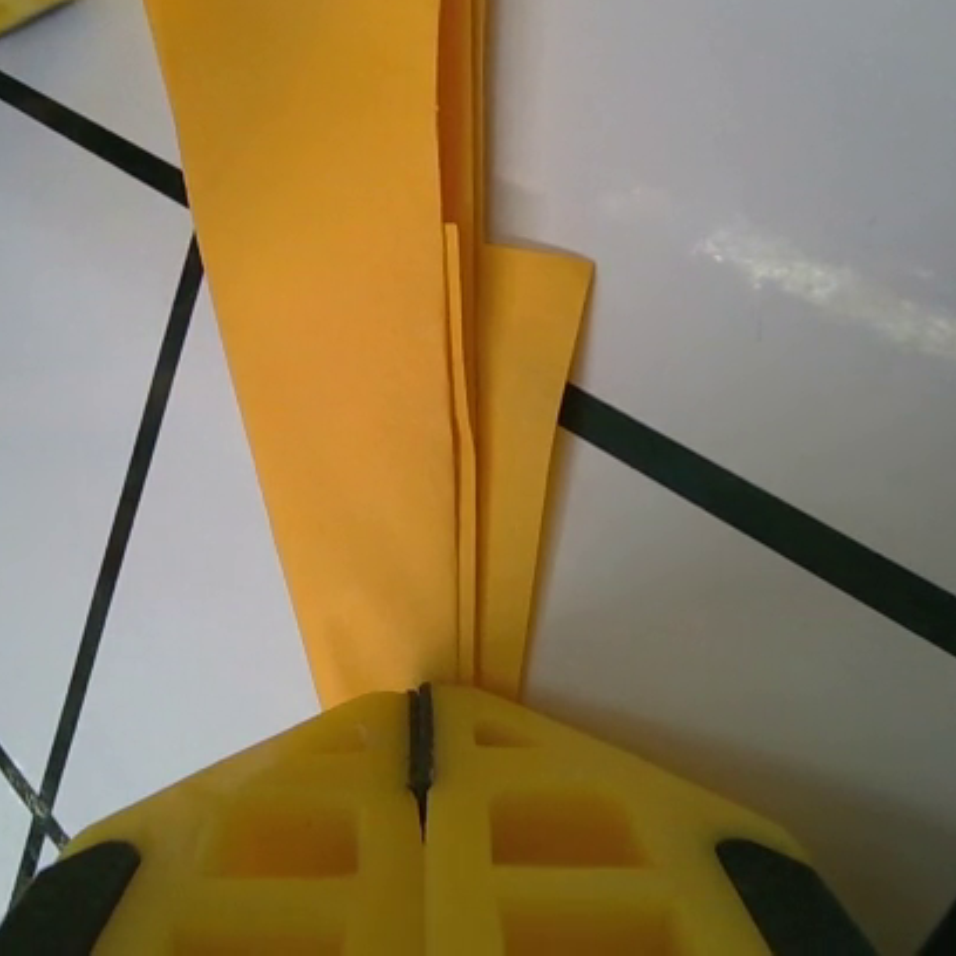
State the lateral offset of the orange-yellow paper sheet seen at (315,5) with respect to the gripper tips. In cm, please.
left 1.2
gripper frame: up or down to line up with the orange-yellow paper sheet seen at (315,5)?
up
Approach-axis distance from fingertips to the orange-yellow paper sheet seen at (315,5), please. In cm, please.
3.9
